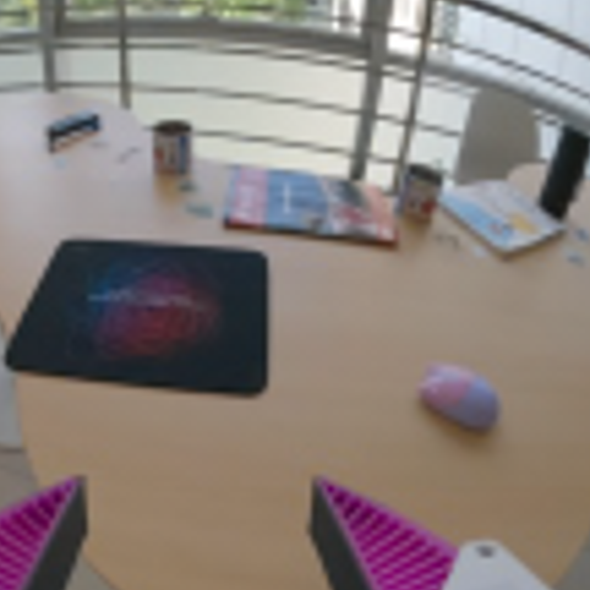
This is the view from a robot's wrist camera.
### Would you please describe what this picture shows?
A gripper with magenta ribbed fingers is over a light wooden table holding a black mat, a computer mouse, two printed cylindrical containers and a few other items, with metal railings behind it.

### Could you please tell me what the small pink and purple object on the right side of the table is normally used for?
Controlling a computer cursor

### From this vantage point, how far off is the point at (172, 150)?
~78.9 cm

### What's the camera depth reading for the small purple mouse at (461, 396)?
~49.2 cm

### Between the point at (565, 172) and the spot at pixel (281, 527), what's closest to the camera?
the spot at pixel (281, 527)

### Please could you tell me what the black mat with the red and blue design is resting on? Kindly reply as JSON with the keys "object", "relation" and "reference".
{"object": "black mat", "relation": "on", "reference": "wooden table"}

